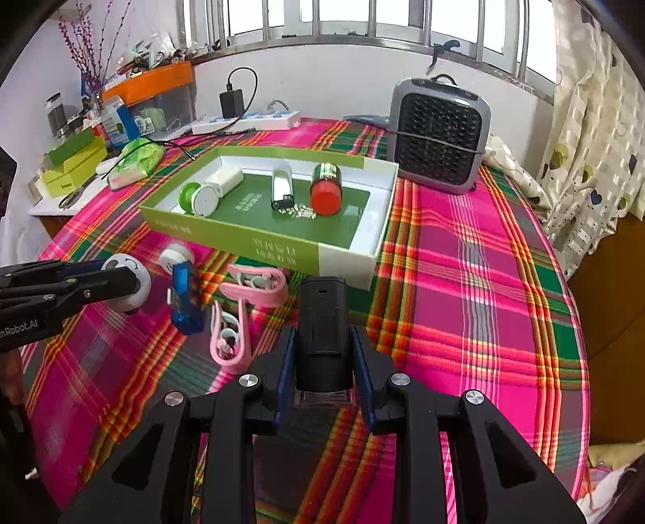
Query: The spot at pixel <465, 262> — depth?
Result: around 0.193 m
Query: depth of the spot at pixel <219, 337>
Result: around 0.135 m
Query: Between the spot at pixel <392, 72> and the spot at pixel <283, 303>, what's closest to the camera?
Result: the spot at pixel <283, 303>
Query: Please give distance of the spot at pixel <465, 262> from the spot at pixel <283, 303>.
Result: around 0.159 m
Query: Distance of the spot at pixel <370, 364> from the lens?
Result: around 0.085 m
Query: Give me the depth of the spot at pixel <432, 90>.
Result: around 0.190 m
